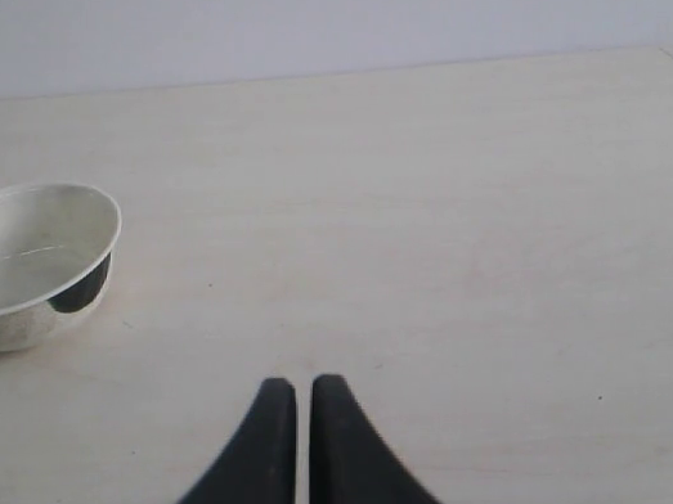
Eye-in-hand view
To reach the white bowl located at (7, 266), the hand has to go left.
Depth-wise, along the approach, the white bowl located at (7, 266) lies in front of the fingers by 11 inches.
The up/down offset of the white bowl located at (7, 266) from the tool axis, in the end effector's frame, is 3 inches down.
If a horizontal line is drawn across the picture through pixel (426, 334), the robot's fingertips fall below it.
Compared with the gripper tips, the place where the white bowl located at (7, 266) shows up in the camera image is higher.
